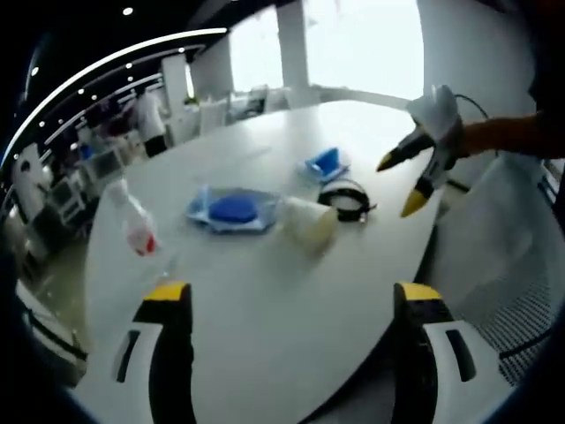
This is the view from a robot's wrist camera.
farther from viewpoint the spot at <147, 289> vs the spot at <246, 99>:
spot at <246, 99>
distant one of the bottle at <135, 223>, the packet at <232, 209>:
packet
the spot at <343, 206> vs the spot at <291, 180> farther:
spot at <291, 180>
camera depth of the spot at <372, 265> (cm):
26.0
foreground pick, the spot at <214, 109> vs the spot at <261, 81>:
spot at <214, 109>
